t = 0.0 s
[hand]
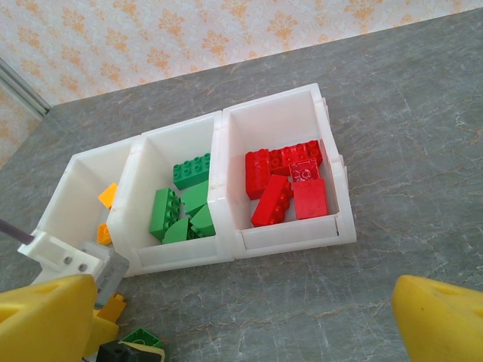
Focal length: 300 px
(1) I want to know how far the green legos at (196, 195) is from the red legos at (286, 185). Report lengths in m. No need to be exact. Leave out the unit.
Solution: 0.11
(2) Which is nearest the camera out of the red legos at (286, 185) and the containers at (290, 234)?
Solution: containers
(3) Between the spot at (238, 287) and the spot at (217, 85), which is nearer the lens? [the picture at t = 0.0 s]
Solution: spot at (238, 287)
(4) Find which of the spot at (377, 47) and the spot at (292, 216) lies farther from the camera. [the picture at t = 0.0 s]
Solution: spot at (377, 47)
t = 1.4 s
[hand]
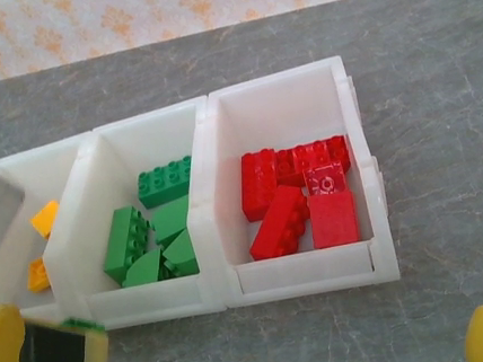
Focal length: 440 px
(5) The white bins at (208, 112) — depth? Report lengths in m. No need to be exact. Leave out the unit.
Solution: 0.38
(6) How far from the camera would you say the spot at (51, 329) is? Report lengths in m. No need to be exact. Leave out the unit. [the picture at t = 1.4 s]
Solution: 0.20
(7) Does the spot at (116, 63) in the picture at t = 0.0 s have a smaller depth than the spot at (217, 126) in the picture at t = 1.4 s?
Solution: no
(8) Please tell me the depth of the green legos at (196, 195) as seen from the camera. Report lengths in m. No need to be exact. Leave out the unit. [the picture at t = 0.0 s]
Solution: 0.36
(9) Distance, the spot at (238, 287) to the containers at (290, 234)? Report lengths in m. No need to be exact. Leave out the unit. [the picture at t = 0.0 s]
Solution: 0.08
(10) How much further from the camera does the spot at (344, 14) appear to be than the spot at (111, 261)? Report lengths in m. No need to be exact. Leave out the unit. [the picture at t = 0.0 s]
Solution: 0.29
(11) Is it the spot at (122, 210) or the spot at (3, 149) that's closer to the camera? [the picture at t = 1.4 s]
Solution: spot at (122, 210)
